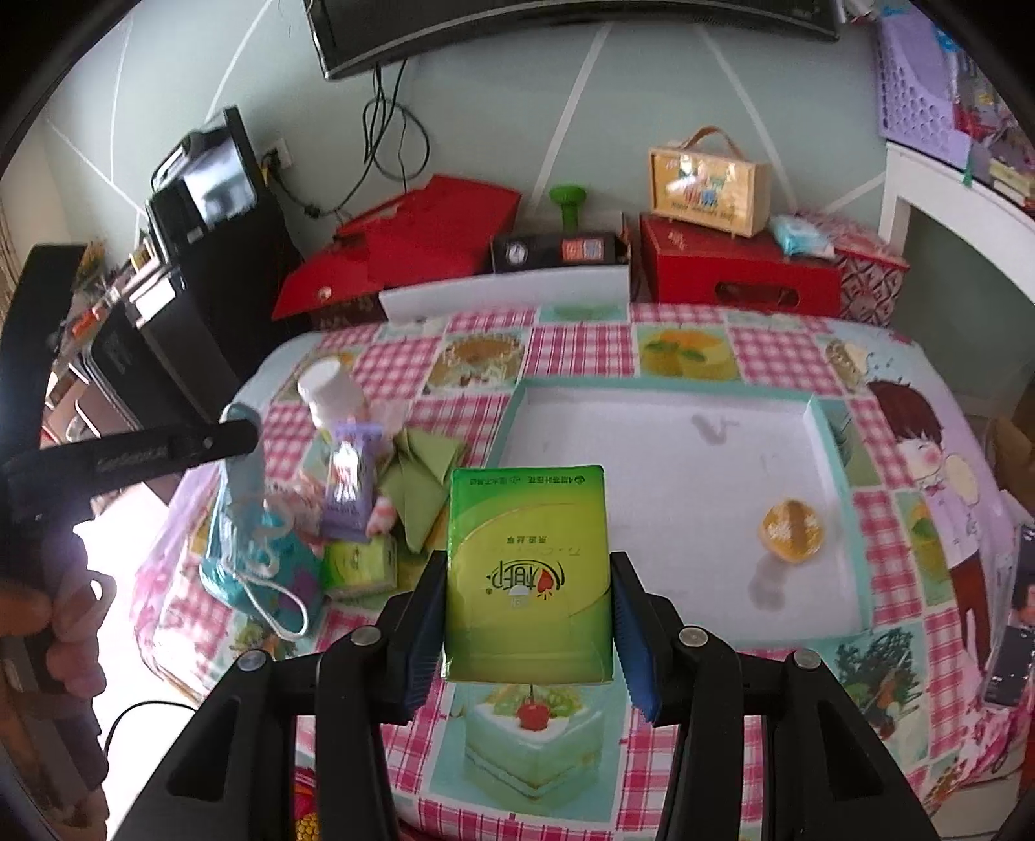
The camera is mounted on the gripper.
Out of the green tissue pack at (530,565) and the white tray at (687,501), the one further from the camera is the white tray.
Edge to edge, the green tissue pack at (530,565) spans 4.3 cm.
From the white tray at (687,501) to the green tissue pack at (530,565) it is 22.4 cm.
